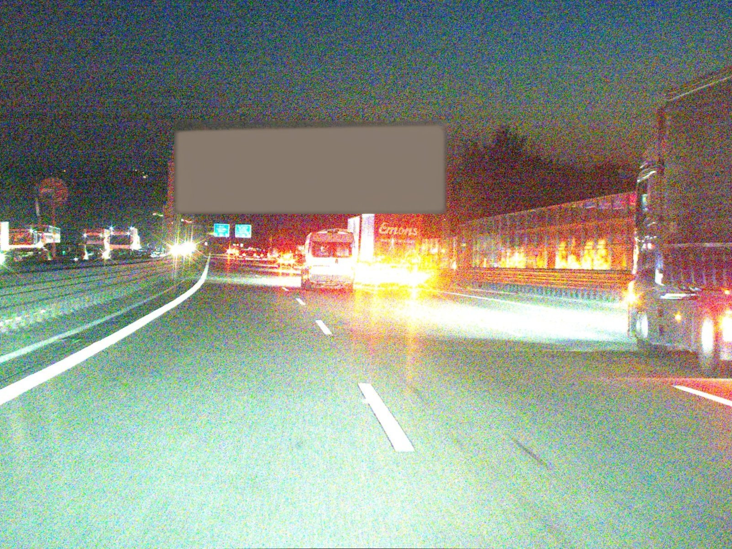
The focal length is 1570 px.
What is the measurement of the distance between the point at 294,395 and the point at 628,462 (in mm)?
5852

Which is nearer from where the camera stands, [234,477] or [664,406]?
[234,477]

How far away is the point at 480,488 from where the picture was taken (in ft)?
33.7

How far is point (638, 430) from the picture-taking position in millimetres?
13823

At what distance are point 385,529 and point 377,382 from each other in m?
9.94

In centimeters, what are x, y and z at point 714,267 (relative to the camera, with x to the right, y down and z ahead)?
(460, -10, 2072)

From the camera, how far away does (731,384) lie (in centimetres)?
1911

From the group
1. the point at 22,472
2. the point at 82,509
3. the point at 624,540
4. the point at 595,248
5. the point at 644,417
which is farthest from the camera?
the point at 595,248

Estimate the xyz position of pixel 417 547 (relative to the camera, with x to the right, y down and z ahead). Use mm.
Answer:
(268, 1408, 8135)

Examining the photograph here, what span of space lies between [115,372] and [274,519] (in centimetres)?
1107

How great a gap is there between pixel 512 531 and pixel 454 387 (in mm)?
9443

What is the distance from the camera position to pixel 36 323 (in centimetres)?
2788

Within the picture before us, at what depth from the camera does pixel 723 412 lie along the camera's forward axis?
611 inches

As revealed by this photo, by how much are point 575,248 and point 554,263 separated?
4355 millimetres

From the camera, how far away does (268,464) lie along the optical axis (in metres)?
11.3

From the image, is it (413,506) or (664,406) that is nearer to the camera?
(413,506)

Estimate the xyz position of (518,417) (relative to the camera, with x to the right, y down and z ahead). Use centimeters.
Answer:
(144, 134, 1485)

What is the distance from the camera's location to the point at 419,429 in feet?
44.6

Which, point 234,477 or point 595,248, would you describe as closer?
point 234,477

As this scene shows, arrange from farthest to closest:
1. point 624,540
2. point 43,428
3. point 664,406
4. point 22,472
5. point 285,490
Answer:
point 664,406, point 43,428, point 22,472, point 285,490, point 624,540

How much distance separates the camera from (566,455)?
12.0m

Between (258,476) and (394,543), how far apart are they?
2456 mm

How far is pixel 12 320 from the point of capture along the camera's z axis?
24997mm
